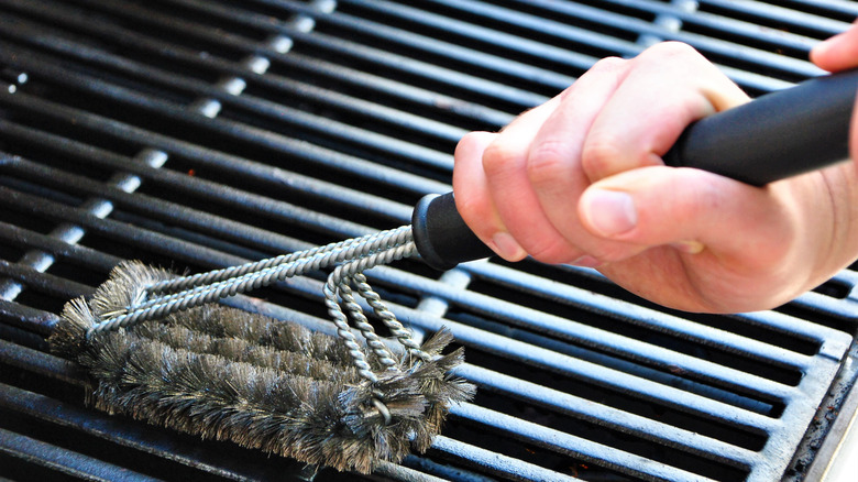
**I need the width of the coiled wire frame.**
2.9 inches

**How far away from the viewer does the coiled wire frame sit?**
17.0 inches

